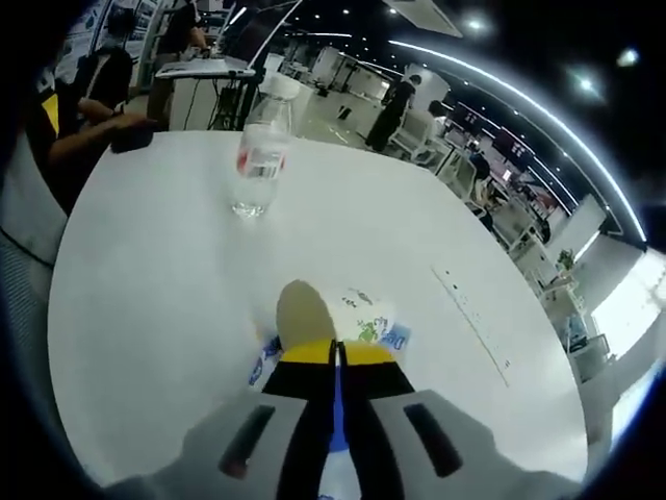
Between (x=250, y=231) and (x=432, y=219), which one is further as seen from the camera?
(x=432, y=219)

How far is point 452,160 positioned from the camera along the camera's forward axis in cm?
295.5

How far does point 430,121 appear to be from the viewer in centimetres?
216.7

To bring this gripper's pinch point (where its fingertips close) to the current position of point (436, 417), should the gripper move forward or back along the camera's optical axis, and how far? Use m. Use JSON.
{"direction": "back", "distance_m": 0.083}

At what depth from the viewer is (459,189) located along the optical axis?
6.794 ft

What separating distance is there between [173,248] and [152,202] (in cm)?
9.2

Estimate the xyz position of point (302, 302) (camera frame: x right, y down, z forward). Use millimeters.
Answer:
(-25, 41, 151)

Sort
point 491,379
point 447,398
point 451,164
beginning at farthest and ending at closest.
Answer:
1. point 451,164
2. point 491,379
3. point 447,398

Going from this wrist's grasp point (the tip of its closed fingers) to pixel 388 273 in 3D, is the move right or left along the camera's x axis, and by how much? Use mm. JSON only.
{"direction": "right", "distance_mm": 63}

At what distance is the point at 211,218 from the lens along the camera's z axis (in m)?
0.244

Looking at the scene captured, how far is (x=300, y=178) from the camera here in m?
0.391

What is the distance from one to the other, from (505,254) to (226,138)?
980mm

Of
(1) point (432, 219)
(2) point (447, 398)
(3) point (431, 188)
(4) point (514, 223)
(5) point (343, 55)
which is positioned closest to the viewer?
(2) point (447, 398)

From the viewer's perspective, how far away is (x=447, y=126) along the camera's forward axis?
285.5 cm

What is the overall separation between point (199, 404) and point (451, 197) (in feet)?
3.065

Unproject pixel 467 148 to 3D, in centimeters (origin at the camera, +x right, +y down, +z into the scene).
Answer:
(196.0, -144.8, 265.2)

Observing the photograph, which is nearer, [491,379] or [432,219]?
[491,379]

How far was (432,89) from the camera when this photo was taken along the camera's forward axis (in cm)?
410.9

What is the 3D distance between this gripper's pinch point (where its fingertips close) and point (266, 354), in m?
0.084

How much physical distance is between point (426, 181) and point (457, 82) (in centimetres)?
560.6

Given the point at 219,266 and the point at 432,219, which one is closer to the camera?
the point at 219,266

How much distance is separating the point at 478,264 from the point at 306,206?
447 millimetres

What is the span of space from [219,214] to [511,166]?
329.4cm

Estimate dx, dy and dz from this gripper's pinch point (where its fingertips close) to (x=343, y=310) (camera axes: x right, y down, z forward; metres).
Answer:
(-0.007, -0.010, 0.019)

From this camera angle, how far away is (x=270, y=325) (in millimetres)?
190

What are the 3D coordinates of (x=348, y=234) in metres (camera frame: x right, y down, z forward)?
(0.016, -0.015, 0.334)

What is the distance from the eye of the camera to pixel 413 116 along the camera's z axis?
2231 mm
